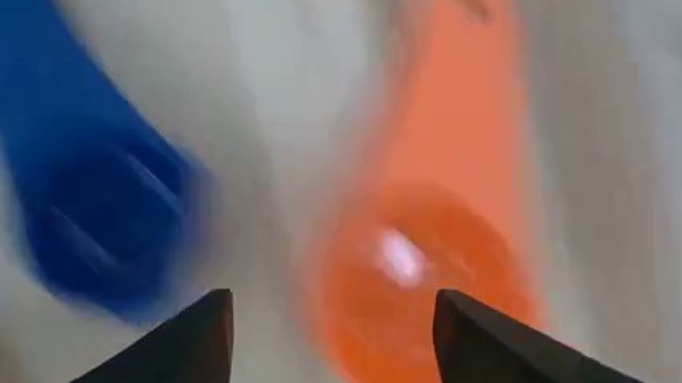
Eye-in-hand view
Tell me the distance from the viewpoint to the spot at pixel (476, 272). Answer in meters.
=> 0.175 m
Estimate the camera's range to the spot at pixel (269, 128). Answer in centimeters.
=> 16.8 cm
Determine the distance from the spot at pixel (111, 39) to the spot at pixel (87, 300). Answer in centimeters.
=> 8.2 cm
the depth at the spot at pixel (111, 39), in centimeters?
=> 16.3 cm
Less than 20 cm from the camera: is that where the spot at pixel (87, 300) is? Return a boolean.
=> true
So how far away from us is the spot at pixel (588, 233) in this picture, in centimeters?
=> 18.1 cm
